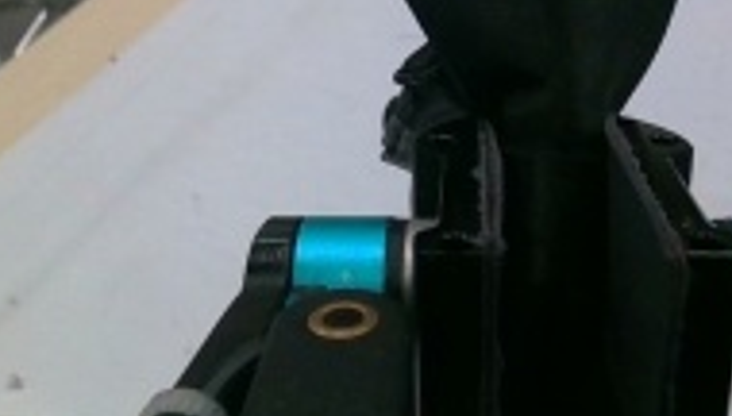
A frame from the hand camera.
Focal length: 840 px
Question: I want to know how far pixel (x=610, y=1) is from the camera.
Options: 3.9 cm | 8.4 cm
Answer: 8.4 cm

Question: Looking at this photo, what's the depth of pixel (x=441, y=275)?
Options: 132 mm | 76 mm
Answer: 76 mm

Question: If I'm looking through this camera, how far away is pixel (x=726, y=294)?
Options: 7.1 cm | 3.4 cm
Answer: 7.1 cm

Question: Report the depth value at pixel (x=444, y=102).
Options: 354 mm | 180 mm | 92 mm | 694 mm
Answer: 92 mm

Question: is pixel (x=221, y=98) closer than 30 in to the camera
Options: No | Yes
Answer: Yes

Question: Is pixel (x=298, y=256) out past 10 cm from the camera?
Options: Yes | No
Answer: No

